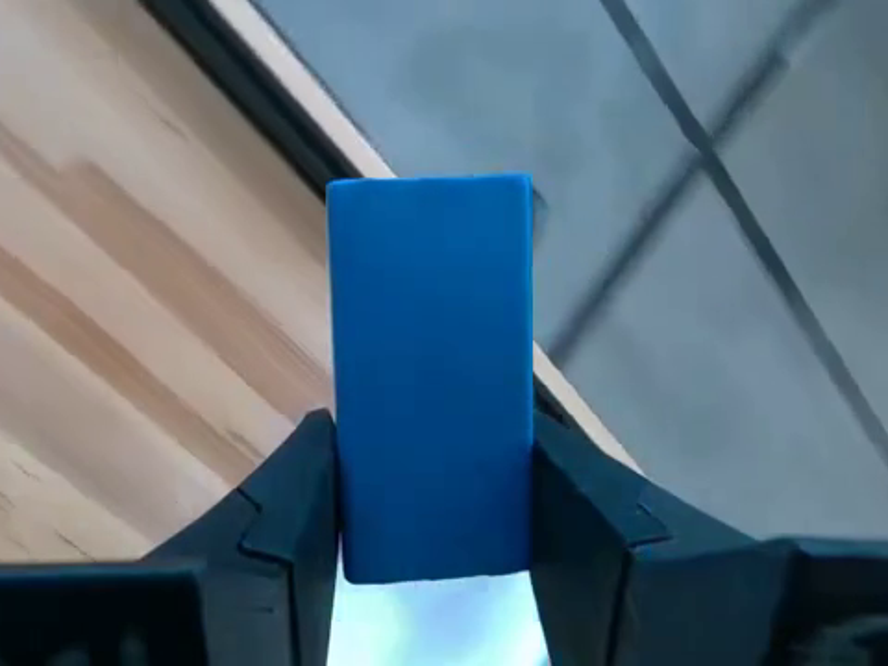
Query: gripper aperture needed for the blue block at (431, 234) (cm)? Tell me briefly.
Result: The real-world width of the blue block at (431, 234) is close to 3 centimeters.
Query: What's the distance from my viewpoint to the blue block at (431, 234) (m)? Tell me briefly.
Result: The blue block at (431, 234) is at a depth of 0.08 meters.
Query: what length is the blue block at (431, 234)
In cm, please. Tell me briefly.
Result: The maximum extent of the blue block at (431, 234) is roughly 6 centimeters.
